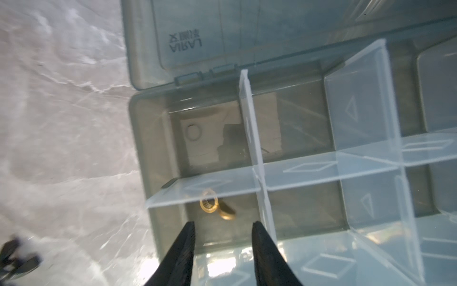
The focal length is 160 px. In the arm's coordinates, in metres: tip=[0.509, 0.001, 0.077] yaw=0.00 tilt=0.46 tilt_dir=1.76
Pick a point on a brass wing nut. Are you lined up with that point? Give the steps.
Brass wing nut: pixel (217, 206)
Going straight down, the gripper lands at: (227, 197)
Gap right in the image ≈ -0.008 m
Gap up in the image ≈ -0.008 m
Image right, in the arm's axes = (cos(yaw), sin(yaw)) = (cos(0.00), sin(0.00)) = (1.000, 0.000)
Image up, in the arm's axes = (-sin(yaw), cos(yaw)) = (0.000, 1.000)
Move = gap right × image right + gap up × image up = -0.008 × (1.000, 0.000) + (-0.008) × (0.000, 1.000) = (-0.008, -0.008) m
Target = tip + move = (0.509, 0.001) + (-0.008, -0.008) = (0.501, -0.007) m
Length of the move = √((-0.008)² + (-0.008)²) = 0.011 m
Lined up (within 0.02 m)? 0.011 < 0.02, so yes
